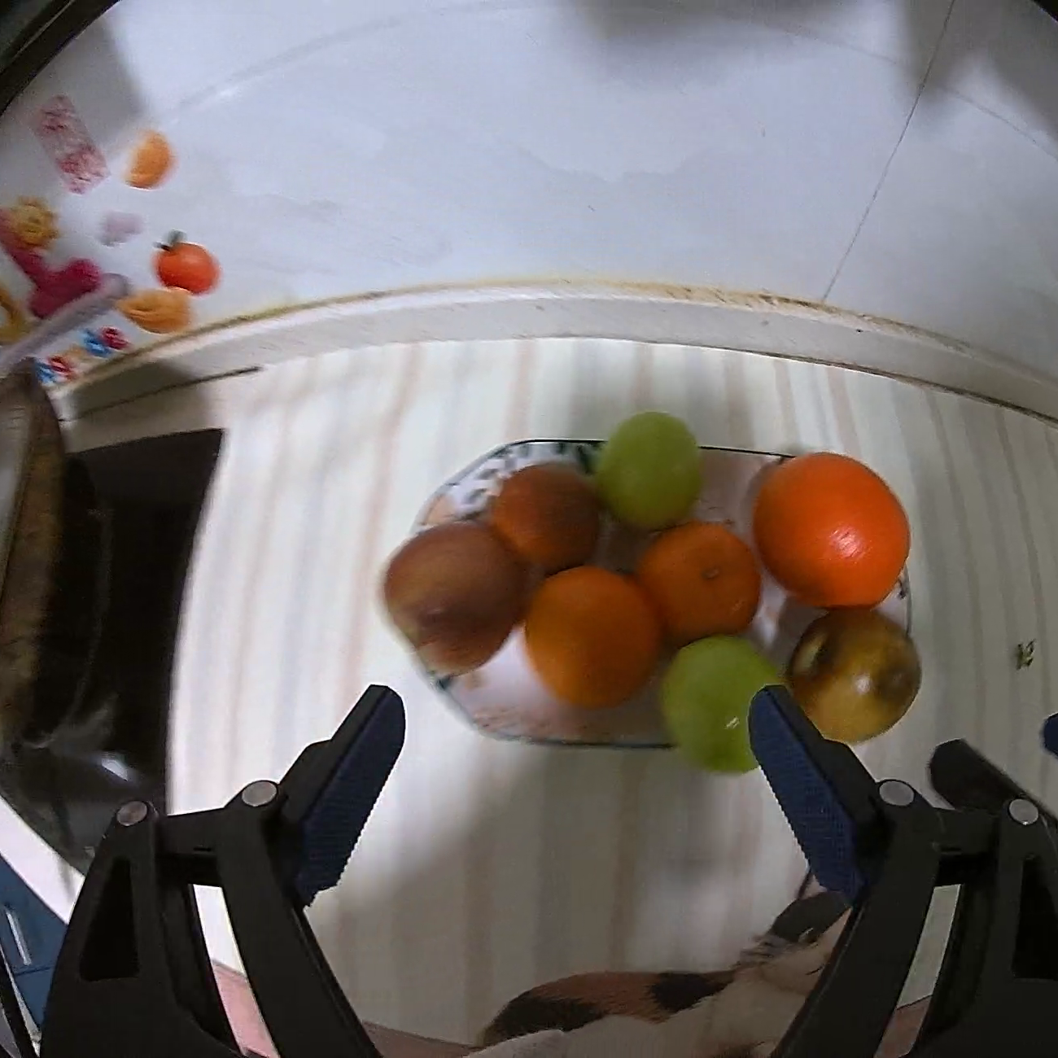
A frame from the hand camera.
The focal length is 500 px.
Input: For the orange fruit near (x=830, y=523) to end up at the plate near (x=500, y=699), does it shift right or left?
Output: Left.
Input: Does the green fruit near (x=649, y=465) come in narrower than 5 inches?
Output: Yes.
Input: Taking the green fruit near (x=649, y=465) as the fixed target, in which direction, right or left, must the orange fruit near (x=830, y=523) travel within the frame?
Output: Left.
